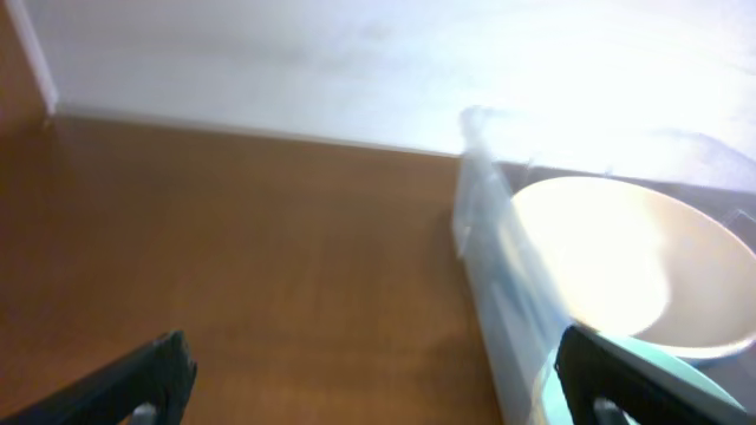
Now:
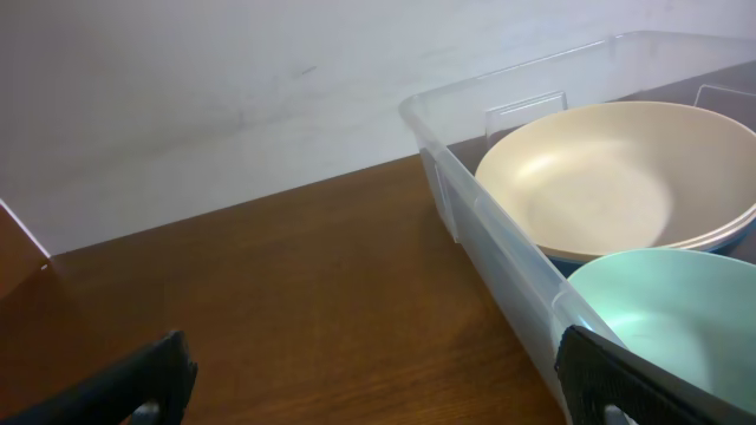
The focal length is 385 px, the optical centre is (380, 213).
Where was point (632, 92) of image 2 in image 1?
[672, 181]
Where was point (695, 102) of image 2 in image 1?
[726, 223]
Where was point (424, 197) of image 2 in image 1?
[443, 201]
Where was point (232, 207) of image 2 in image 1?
[256, 134]
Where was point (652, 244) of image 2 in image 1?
[635, 336]
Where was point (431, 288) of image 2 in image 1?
[425, 292]
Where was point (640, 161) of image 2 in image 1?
[655, 253]
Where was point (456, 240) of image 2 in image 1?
[460, 254]
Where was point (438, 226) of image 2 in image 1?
[448, 234]
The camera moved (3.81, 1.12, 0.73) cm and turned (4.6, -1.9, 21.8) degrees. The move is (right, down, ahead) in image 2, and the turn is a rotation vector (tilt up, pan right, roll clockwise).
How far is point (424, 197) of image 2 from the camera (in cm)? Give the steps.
Same point in image 1: (443, 201)
Lens distortion: small
Without the rotation = (443, 201) rotated by (-4.6, 1.9, -21.8) degrees = (453, 206)
Shift in x = 453 − 424 = 29 px
Pixels from centre = 453 − 380 = 73 px
Depth = (focal length × move right − pixels from centre × move ahead) ÷ shift = (385 × 3.81 − 73 × 0.73) ÷ 29 = (1466.85 − 53.29) ÷ 29 = 1413.56 ÷ 29 = 48.7 cm
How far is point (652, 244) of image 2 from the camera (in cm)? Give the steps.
Same point in image 1: (635, 336)
Lens distortion: small
Without the rotation = (635, 336) rotated by (-4.6, 1.9, -21.8) degrees = (694, 262)
Shift in x = 694 − 652 = 42 px
Pixels from centre = 694 − 380 = 314 px
Depth = (focal length × move right − pixels from centre × move ahead) ÷ shift = (385 × 3.81 − 314 × 0.73) ÷ 42 = (1466.85 − 229.22) ÷ 42 = 1237.63 ÷ 42 = 29.5 cm
